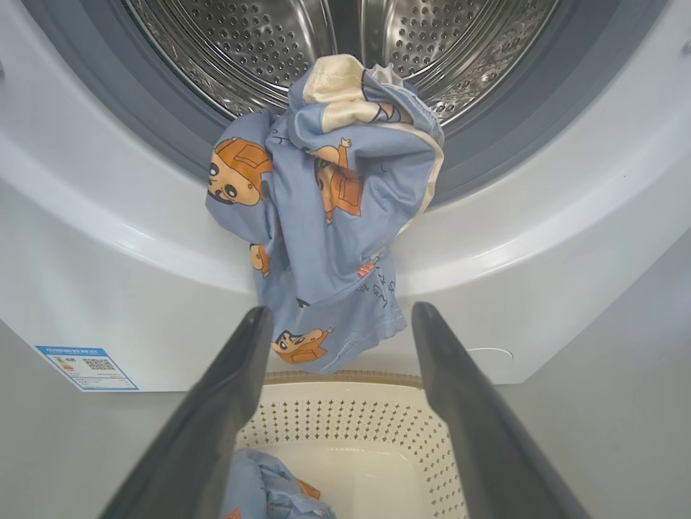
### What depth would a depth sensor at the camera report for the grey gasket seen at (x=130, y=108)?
Roughly 198 mm.

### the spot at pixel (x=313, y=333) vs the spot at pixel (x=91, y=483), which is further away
The spot at pixel (x=91, y=483).

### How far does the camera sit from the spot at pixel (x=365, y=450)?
Roughly 435 mm.

